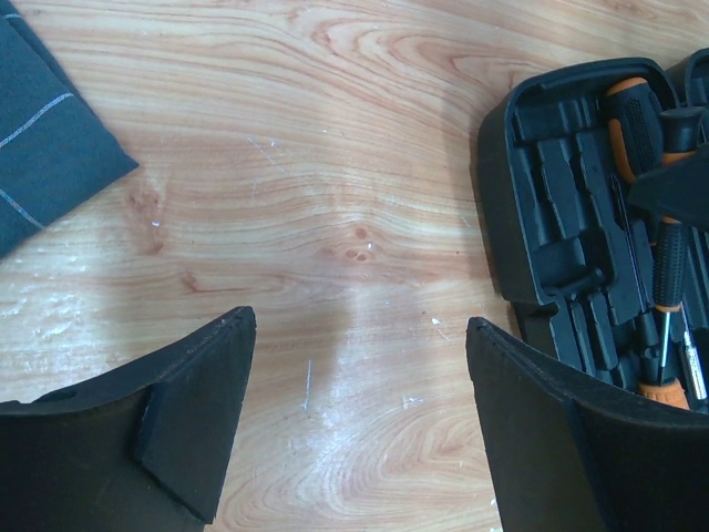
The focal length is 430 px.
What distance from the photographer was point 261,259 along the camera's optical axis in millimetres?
184

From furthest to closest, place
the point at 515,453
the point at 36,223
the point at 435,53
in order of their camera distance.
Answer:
1. the point at 435,53
2. the point at 36,223
3. the point at 515,453

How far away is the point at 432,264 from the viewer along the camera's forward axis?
0.218 m

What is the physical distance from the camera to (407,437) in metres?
0.208

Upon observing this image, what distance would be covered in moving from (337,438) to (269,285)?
0.075 m

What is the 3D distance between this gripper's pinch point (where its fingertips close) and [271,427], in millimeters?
69

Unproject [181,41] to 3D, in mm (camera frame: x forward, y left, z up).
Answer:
(175, 74, 94)

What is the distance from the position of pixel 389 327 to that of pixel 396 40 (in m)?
0.143

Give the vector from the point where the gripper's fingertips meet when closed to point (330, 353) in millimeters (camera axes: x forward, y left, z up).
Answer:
(45, 13, -19)

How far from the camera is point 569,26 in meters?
0.268

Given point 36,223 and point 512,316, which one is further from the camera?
point 512,316

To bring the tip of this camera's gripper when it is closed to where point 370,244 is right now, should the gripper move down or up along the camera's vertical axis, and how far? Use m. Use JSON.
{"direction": "up", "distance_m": 0.031}

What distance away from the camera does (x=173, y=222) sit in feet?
0.561

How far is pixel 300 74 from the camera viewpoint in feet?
0.641

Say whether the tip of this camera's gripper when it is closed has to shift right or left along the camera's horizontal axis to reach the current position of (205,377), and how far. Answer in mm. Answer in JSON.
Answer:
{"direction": "left", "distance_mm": 37}

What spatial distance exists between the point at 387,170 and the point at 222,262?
8.9 cm

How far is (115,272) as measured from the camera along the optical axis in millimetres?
162

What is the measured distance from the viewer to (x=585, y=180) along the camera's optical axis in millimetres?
230

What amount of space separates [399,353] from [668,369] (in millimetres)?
164

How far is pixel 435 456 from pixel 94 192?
0.618ft

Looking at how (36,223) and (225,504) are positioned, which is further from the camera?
(225,504)

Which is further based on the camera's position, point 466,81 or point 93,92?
point 466,81

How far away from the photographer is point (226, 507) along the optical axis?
0.173 meters

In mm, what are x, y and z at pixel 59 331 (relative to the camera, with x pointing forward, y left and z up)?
(154, 109, -22)

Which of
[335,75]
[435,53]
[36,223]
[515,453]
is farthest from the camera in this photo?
[435,53]

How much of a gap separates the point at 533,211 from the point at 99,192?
0.643 feet

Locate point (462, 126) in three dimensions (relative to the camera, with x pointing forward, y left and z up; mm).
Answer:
(230, -54, 76)
